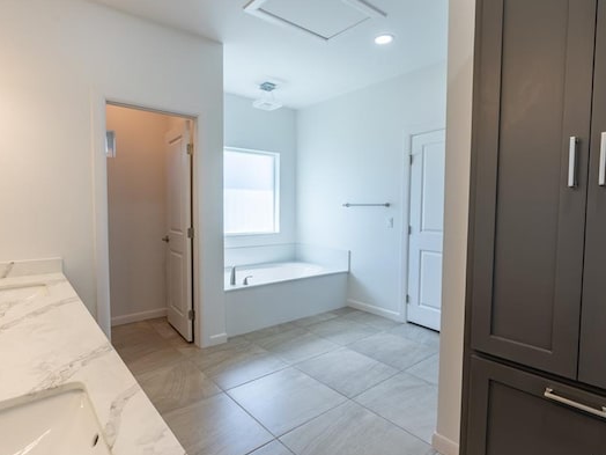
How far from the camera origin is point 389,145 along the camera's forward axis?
155 inches

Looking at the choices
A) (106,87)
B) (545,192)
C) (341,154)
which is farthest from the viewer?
(341,154)

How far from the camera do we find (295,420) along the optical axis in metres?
2.10

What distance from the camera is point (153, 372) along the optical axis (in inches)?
104

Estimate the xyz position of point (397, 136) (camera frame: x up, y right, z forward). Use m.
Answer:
(1.00, 1.03, 3.86)

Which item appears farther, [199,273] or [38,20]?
[199,273]

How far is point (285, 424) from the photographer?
2064 millimetres

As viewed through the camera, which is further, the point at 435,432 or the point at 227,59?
the point at 227,59

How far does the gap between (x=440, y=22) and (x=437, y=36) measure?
0.24 metres

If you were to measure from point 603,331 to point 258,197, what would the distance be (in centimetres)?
414

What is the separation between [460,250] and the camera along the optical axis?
172 centimetres

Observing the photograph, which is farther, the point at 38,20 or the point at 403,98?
the point at 403,98

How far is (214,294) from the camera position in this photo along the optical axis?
3114 mm

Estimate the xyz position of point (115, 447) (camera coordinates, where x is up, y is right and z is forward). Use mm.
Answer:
(-416, -357, 646)

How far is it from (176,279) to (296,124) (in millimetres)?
2861

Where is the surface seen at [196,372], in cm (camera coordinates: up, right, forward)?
(-112, -83, 265)

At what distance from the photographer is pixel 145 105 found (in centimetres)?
262

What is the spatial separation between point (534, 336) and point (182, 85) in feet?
9.28

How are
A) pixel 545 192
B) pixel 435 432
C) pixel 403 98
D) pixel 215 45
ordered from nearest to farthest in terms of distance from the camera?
pixel 545 192 → pixel 435 432 → pixel 215 45 → pixel 403 98

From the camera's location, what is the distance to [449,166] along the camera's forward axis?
69.6 inches

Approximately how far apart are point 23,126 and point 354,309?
3.66m

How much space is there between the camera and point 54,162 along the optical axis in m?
2.27

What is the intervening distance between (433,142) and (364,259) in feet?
5.06
